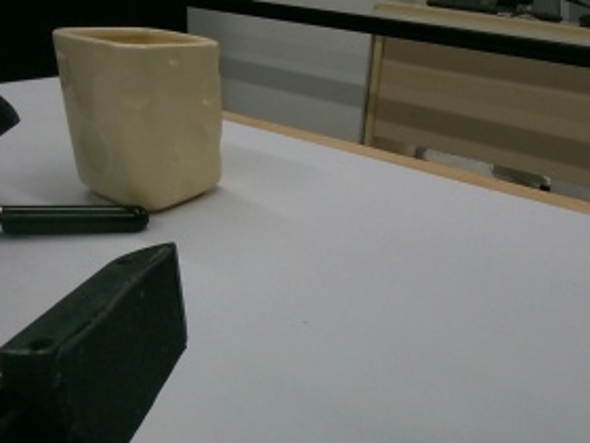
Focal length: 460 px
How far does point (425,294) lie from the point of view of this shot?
254 mm.

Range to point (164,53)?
283 mm.

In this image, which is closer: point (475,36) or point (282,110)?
Point (475,36).

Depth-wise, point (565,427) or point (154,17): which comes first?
Point (565,427).

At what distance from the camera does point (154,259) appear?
86 mm.

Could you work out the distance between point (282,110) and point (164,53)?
1516 mm.

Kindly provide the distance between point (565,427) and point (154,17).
1481 mm.

